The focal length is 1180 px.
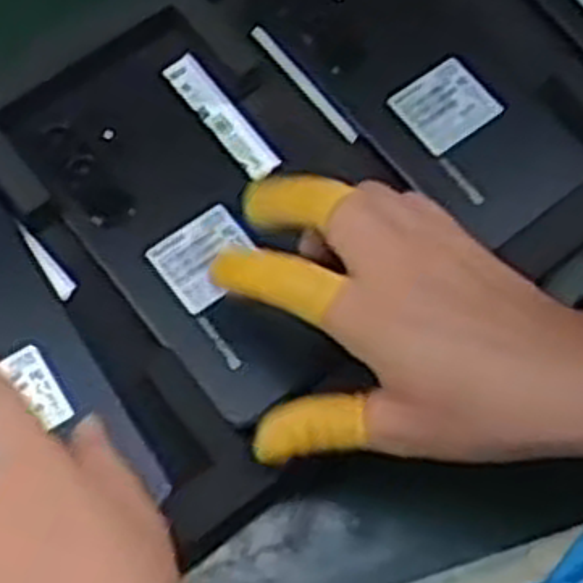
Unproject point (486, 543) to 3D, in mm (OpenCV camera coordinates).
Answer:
(79, 102, 493)

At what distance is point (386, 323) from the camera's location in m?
0.43

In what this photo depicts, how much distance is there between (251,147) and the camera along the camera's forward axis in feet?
1.76

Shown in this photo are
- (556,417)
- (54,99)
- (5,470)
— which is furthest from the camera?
(54,99)

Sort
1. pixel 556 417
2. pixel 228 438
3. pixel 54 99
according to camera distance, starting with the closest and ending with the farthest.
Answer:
pixel 556 417, pixel 228 438, pixel 54 99

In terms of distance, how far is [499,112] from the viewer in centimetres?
54.0

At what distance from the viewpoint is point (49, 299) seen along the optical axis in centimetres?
50.2

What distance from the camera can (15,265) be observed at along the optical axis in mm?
505

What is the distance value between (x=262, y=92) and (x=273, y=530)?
0.646 ft

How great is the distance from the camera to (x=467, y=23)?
1.851 ft

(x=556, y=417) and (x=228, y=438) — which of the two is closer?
(x=556, y=417)

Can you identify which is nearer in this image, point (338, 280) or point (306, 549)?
point (338, 280)

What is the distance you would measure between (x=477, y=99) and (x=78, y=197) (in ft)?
0.61

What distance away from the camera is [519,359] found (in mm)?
424

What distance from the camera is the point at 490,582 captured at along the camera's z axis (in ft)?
1.60

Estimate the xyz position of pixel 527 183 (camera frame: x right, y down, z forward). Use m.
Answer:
(0.104, -0.048, 0.530)

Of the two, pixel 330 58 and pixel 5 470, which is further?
pixel 330 58

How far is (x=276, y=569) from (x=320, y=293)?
124 mm

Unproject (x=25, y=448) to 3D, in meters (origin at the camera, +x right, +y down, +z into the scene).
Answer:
(-0.088, 0.051, 0.389)

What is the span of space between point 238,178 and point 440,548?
178mm

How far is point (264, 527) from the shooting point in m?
0.49

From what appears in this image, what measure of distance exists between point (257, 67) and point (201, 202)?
0.07 meters

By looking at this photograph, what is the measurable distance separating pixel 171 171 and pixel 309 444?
0.15m
